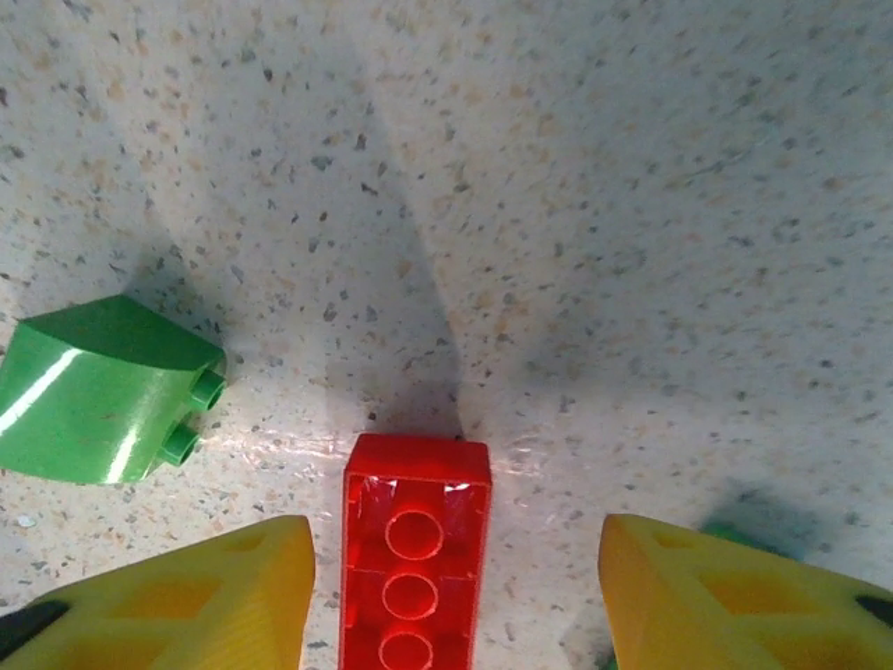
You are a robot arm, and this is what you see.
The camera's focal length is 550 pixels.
To get to the red brick at (415, 586), must the green brick at (105, 408) move right or left in the picture?
Answer:
Right
Is a 4 cm forward movement of the gripper going to undershoot the green brick at (105, 408) with the fingertips?
Answer:
Nope
Against the green brick at (105, 408), is the red brick at (415, 586) down or up in the picture?
Answer:
Down
